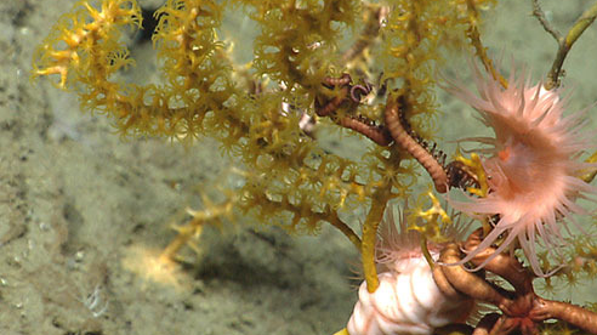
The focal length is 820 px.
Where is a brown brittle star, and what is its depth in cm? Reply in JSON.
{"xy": [540, 310], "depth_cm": 25.5}
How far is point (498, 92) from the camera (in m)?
0.23
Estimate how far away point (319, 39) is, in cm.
23.2
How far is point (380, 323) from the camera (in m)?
0.27
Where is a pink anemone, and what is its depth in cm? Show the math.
Position in the image: (528, 166)
Edge pixels: (516, 74), (538, 273)
Span in pixels = √((538 - 516)² + (273 - 74)²) = 200 px
Real span ≈ 5.8 cm
Distance from the camera = focal length × real span / span in pixels = 820 × 5.8 / 200 = 23.8 cm
